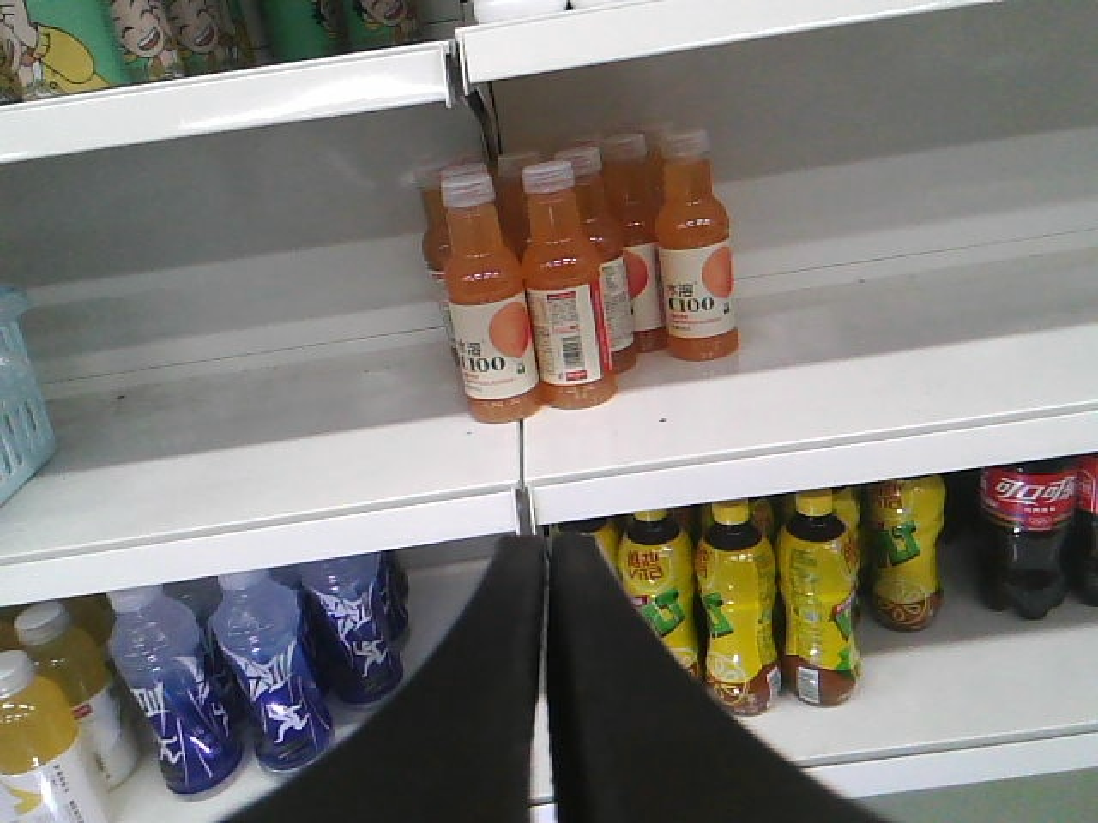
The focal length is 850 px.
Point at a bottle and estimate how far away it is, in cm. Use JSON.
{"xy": [733, 561], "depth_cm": 70.7}
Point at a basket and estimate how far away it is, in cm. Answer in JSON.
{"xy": [28, 444], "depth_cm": 72.2}
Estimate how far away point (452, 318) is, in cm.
68.1
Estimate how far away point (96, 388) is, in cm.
91.8
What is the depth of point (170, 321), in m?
0.902
